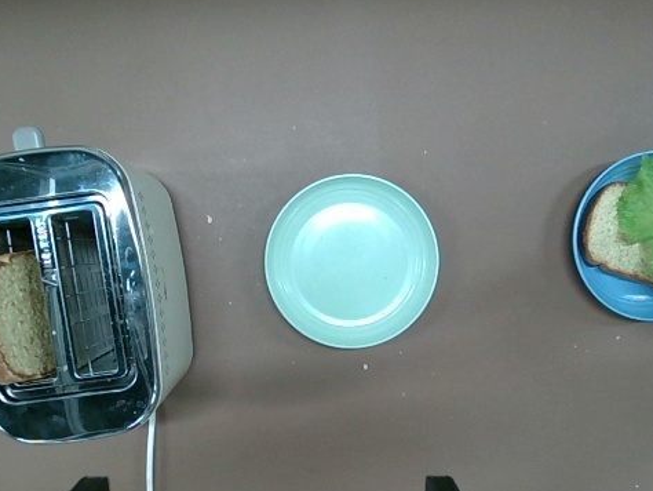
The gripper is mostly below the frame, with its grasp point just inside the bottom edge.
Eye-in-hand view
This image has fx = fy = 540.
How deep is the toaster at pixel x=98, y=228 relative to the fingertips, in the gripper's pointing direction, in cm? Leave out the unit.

28.1

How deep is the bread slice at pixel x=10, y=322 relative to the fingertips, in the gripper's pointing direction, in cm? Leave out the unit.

25.7

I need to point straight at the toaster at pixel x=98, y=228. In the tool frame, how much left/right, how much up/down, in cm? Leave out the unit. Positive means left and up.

[+15.8, +8.5]

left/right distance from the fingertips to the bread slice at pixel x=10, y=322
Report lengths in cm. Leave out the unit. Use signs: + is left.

+22.2

